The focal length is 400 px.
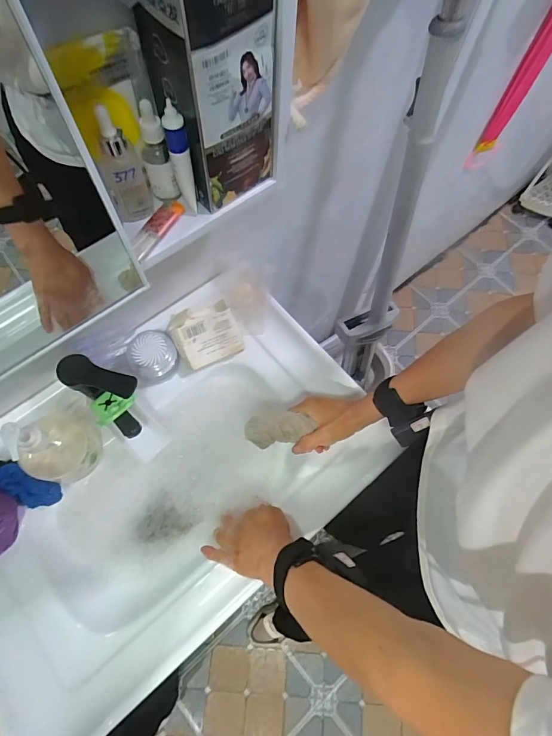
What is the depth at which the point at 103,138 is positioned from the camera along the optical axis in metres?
0.341

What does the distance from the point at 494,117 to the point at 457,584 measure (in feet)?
3.386

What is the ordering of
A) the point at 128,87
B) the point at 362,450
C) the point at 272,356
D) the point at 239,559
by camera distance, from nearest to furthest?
1. the point at 128,87
2. the point at 239,559
3. the point at 362,450
4. the point at 272,356

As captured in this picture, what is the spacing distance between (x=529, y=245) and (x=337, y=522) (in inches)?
66.33

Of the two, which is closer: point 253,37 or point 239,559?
point 253,37

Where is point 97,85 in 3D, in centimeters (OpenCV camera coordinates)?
(-14.9, -23.5, 33.1)

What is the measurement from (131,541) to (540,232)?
6.378ft

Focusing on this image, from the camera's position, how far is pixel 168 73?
31.4cm

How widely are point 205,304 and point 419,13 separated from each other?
1.591 feet

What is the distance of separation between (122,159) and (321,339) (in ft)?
3.442

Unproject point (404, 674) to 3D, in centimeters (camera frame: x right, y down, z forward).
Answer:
(7.8, 18.7, 24.3)

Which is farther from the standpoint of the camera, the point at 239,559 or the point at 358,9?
the point at 239,559

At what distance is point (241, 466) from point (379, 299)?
1.597 ft

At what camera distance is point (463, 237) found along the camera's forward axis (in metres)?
1.719

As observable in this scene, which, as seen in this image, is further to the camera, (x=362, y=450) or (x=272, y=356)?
(x=272, y=356)

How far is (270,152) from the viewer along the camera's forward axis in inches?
16.32

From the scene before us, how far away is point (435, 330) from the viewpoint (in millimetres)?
1521

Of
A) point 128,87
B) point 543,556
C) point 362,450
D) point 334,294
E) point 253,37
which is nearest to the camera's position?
point 543,556

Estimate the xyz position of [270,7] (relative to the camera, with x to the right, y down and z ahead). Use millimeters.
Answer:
(-4, -268, 296)

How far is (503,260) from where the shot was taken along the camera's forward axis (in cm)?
165.9

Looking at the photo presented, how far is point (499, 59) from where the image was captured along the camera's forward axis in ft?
2.490

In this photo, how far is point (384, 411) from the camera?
0.520 m

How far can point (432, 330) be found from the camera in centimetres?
152.0
